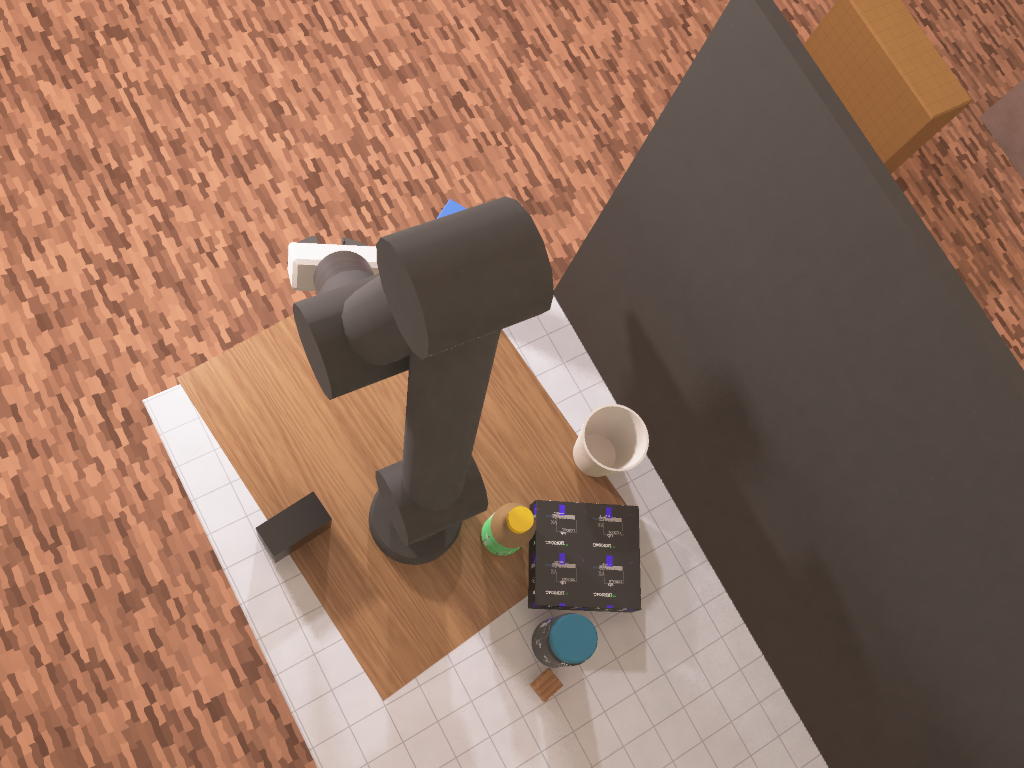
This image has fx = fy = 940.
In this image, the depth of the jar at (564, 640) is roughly 1.09 m.
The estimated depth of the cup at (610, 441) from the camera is 1.28 m.
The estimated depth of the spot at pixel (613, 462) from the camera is 1.28 m.
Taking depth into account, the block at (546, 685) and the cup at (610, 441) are 0.33 m apart.
